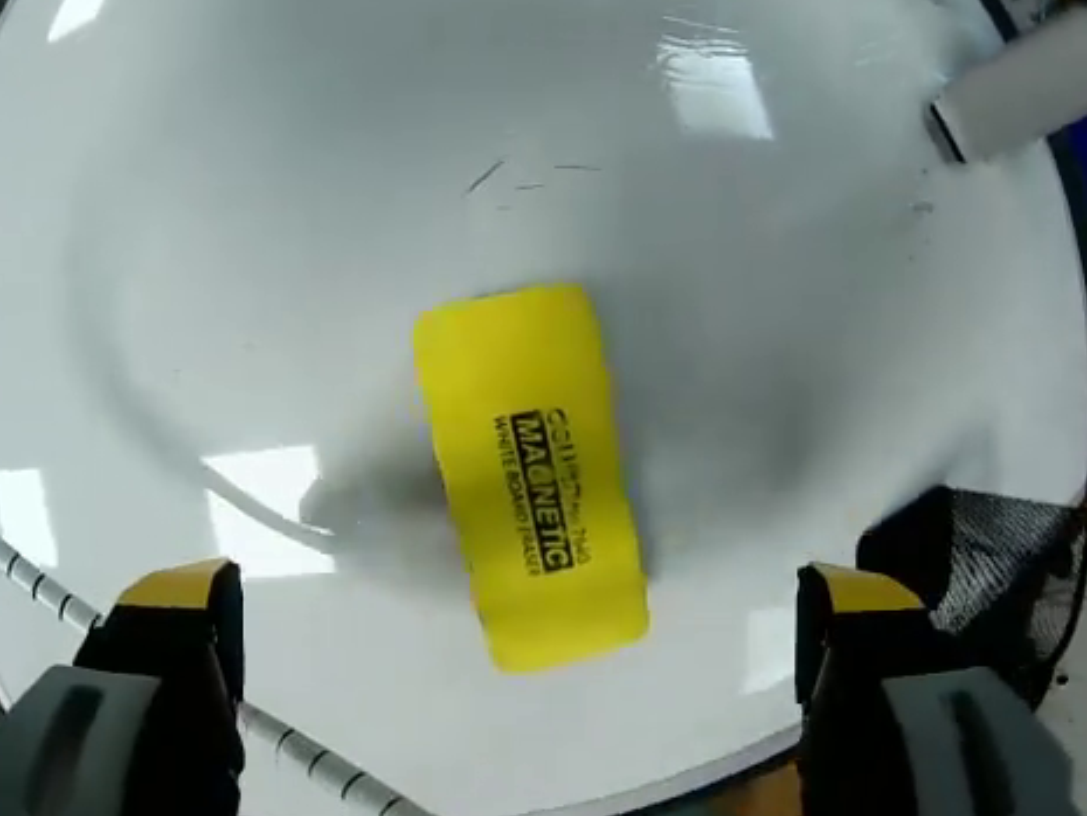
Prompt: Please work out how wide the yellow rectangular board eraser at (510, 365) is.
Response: 0.046 m

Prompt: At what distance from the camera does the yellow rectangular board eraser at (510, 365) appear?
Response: 0.129 m

